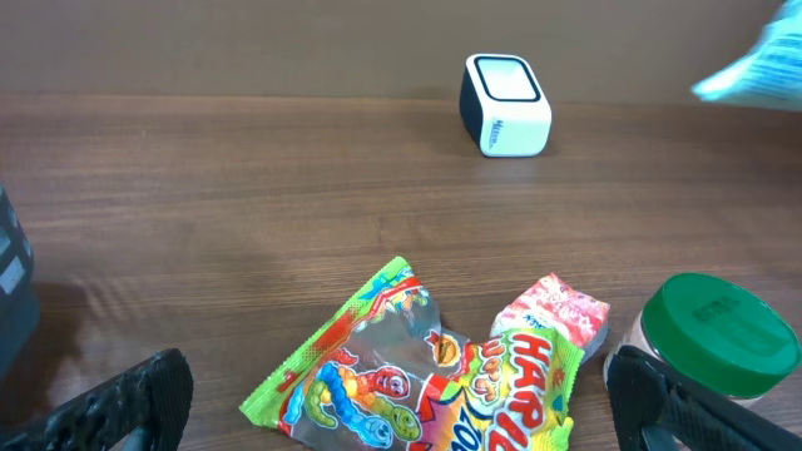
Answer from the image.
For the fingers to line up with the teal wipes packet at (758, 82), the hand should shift 15.5 cm right.
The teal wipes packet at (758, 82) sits 17.5 cm from the camera.
